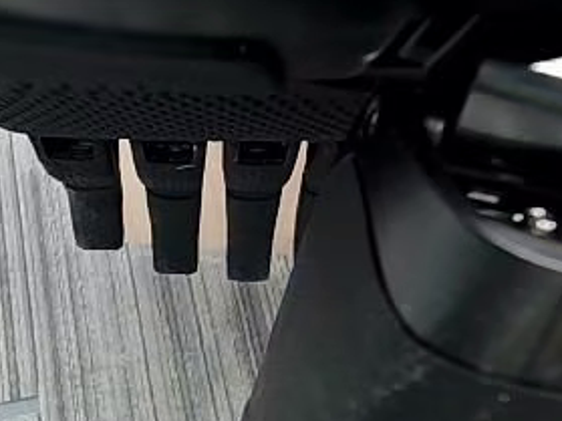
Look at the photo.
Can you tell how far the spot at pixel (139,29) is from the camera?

Depth: 6.0 centimetres.

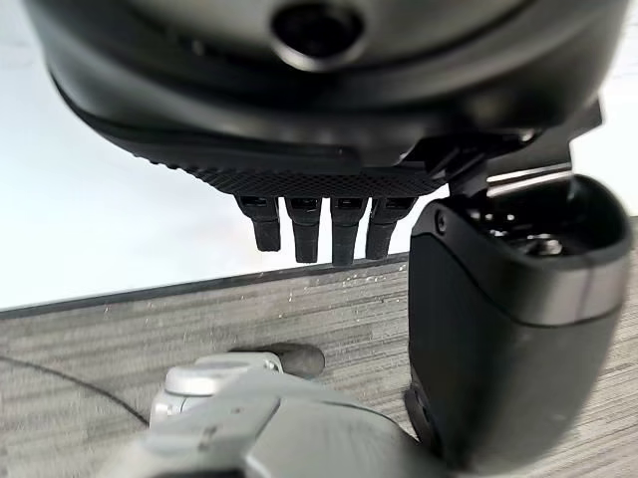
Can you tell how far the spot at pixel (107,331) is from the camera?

Depth: 54.5 centimetres.

